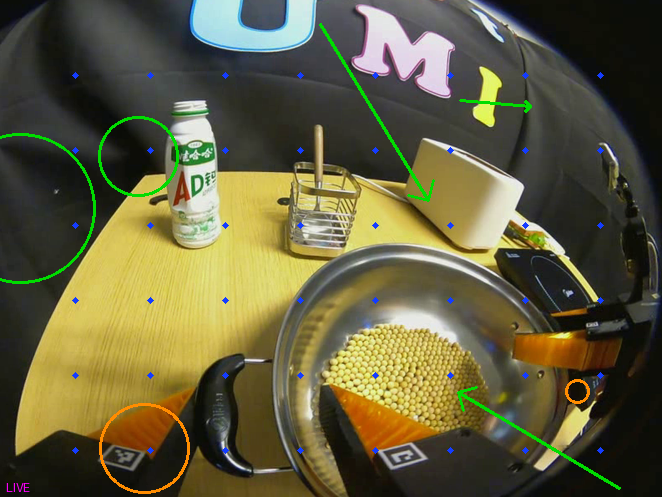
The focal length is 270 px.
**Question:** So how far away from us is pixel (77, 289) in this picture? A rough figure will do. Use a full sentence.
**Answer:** Seen from the camera, pixel (77, 289) lies at a depth of 186 millimetres.

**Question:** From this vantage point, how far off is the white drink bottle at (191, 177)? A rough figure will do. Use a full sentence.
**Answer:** The white drink bottle at (191, 177) is at a depth of 240 millimetres.

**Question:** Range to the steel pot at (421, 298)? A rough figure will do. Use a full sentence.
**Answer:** Looking through the camera, the steel pot at (421, 298) is about 262 millimetres away.

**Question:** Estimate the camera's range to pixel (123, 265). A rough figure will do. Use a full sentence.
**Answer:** The estimated depth of pixel (123, 265) from the camera is 239 millimetres.

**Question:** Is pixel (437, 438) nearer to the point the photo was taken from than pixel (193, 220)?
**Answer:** Yes.

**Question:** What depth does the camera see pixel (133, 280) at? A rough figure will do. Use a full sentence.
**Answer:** As far as I can tell, pixel (133, 280) is 227 millimetres from the camera.

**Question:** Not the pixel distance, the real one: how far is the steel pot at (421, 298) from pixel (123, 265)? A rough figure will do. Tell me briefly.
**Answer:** Straight-line distance, the steel pot at (421, 298) to pixel (123, 265): 329 millimetres.

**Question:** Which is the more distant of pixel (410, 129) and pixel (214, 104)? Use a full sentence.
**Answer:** Given pixel (410, 129) and pixel (214, 104), the farther one from the lens is pixel (410, 129).

